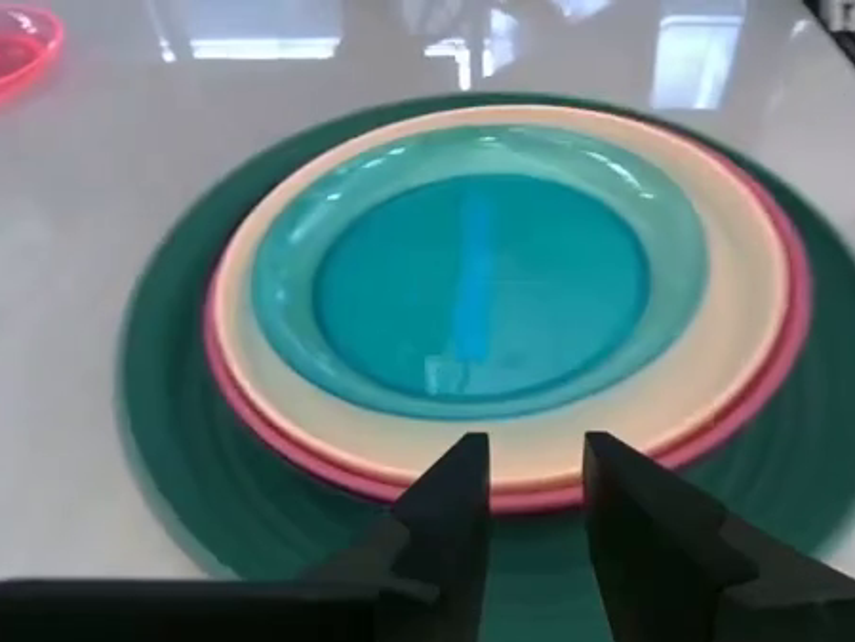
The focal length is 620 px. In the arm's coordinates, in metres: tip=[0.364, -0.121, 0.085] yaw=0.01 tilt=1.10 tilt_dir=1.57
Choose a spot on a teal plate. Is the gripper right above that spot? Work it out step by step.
Teal plate: at (471, 286)
Where the gripper would land: (508, 611)
Gap right in the picture ≈ -0.010 m
Gap up in the picture ≈ 0.104 m
Picture right, in the arm's axes = (cos(yaw), sin(yaw)) = (cos(0.01), sin(0.01)) = (1.000, 0.010)
Picture up, in the arm's axes = (-sin(yaw), cos(yaw)) = (-0.010, 1.000)
Move = gap right × picture right + gap up × picture up = -0.010 × (1.000, 0.010) + 0.104 × (-0.010, 1.000) = (-0.011, 0.104) m
New position = tip + move = (0.364, -0.121) + (-0.011, 0.104) = (0.353, -0.017) m
Distance to move = √((-0.011)² + 0.104²) = 0.105 m
Lined up (within 0.02 m)? 0.105 ≥ 0.02, so no
